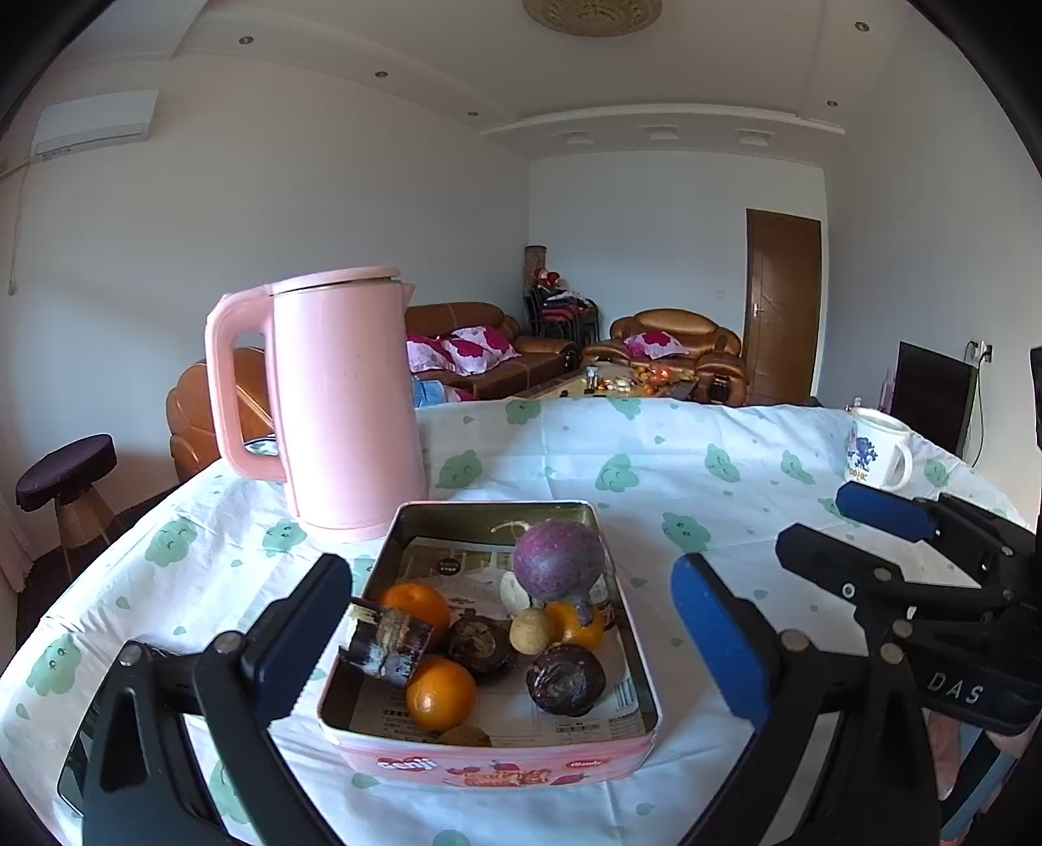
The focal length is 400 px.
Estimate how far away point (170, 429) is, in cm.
147.4
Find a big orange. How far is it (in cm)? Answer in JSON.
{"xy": [443, 692], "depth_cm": 16.1}
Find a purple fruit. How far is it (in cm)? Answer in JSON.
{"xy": [559, 559], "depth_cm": 19.6}
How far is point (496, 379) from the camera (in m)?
2.61
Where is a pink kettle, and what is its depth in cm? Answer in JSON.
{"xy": [349, 462], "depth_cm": 31.0}
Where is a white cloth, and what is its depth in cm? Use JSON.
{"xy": [663, 468], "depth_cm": 44.6}
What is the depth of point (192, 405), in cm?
124.0
